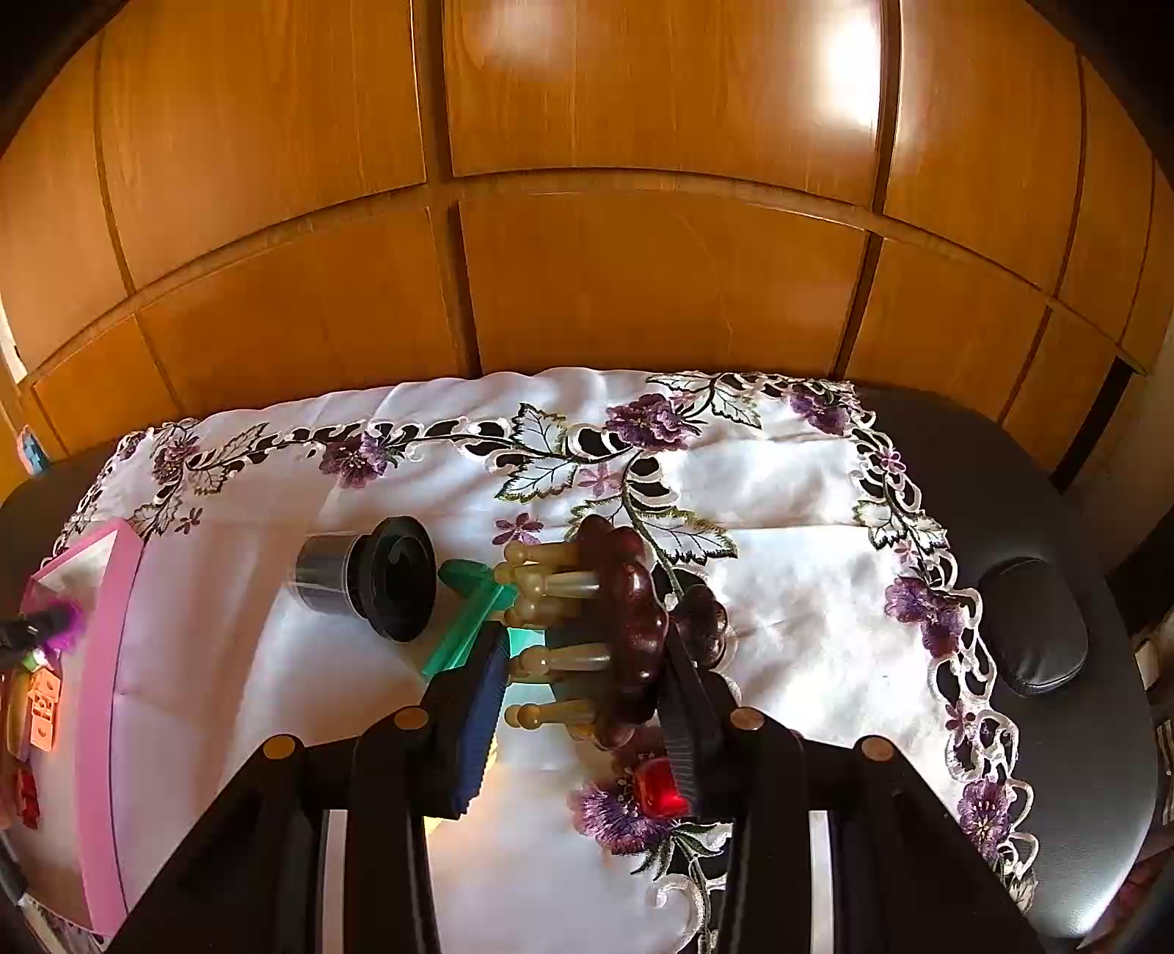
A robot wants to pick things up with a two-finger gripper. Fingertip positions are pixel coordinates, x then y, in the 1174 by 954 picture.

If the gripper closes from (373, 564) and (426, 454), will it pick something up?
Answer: No

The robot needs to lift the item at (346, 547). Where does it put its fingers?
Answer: [[362, 667], [455, 519]]

